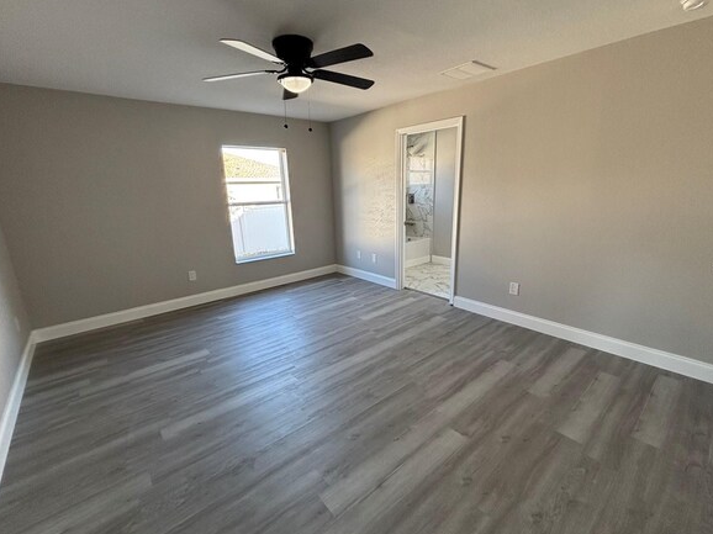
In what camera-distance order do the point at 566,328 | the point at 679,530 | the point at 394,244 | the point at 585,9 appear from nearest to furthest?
the point at 679,530 → the point at 585,9 → the point at 566,328 → the point at 394,244

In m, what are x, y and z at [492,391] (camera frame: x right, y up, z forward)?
(0.98, -0.89, 2.27)

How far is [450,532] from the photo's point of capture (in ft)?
4.48

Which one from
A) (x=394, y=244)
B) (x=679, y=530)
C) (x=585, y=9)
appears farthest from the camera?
(x=394, y=244)

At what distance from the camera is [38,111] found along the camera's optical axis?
3.06 meters

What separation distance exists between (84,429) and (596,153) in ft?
13.7

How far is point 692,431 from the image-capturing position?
185 cm

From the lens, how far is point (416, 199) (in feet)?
20.7

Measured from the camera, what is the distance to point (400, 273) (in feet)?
14.9

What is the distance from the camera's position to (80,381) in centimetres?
260

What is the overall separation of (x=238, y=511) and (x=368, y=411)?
0.90 meters

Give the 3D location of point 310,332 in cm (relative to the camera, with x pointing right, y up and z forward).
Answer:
(-47, -67, 330)

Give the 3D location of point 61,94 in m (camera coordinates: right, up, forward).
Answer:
(-2.81, 1.65, 3.13)

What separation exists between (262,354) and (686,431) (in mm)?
2996

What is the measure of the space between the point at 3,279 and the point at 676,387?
527 centimetres

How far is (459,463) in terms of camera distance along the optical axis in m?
1.71

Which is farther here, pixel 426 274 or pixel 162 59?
pixel 426 274

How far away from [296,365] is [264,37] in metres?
2.41

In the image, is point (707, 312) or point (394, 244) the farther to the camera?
point (394, 244)

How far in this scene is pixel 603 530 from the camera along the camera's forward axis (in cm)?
134

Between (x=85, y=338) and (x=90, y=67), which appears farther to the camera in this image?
(x=85, y=338)

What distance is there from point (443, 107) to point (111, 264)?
159 inches

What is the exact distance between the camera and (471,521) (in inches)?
55.5
